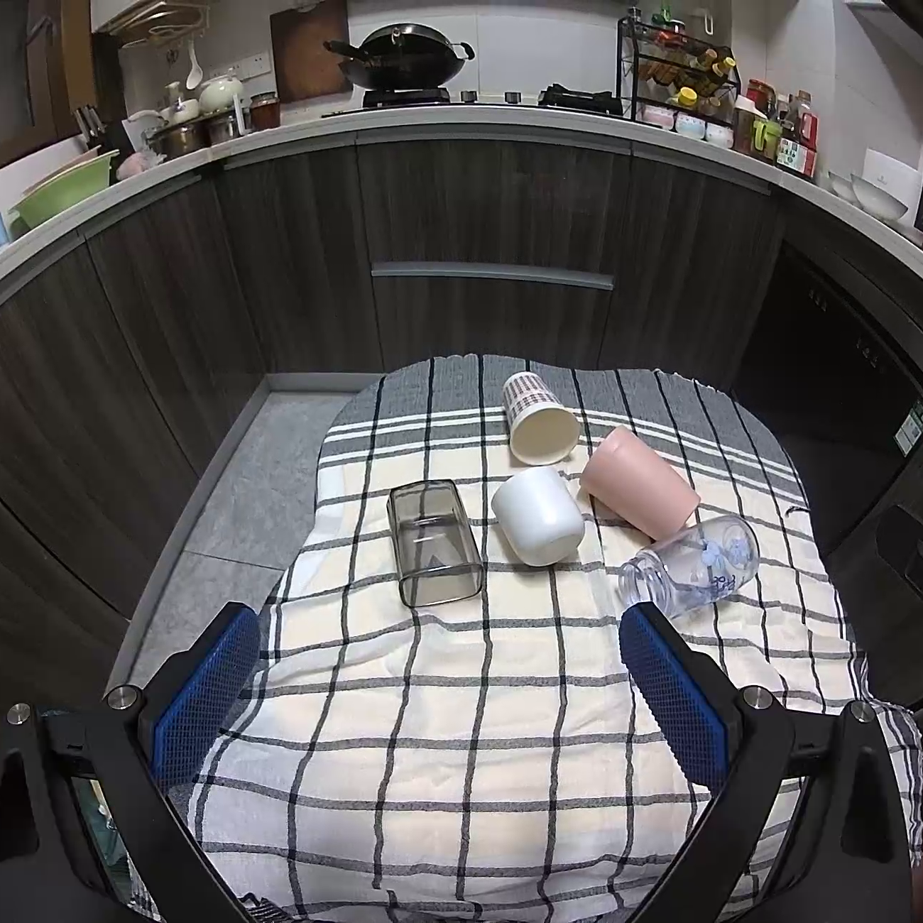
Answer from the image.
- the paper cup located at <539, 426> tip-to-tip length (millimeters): 98
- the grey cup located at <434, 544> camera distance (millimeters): 388
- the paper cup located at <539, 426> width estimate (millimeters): 66
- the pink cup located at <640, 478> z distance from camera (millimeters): 359
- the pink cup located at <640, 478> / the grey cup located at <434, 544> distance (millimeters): 194
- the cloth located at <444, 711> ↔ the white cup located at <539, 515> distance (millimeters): 169
